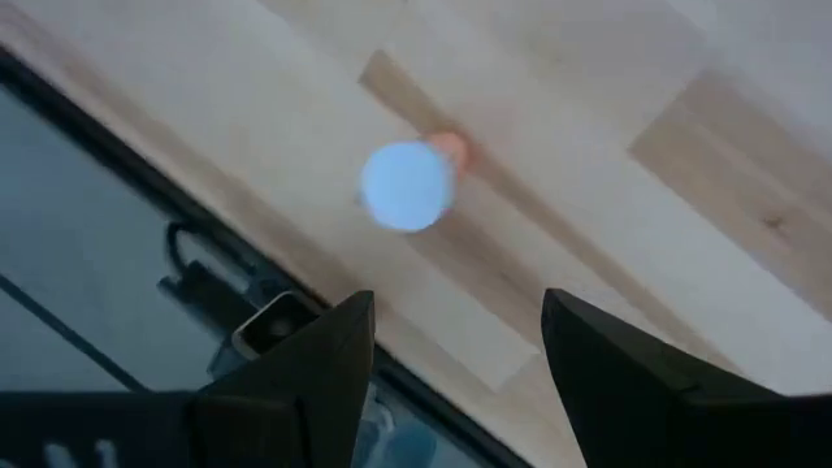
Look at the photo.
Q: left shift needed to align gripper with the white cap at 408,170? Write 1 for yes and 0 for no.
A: 1
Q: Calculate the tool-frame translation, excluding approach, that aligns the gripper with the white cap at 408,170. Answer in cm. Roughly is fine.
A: 1 to the left / 3 up
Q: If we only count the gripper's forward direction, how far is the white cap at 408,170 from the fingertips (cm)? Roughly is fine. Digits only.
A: 2
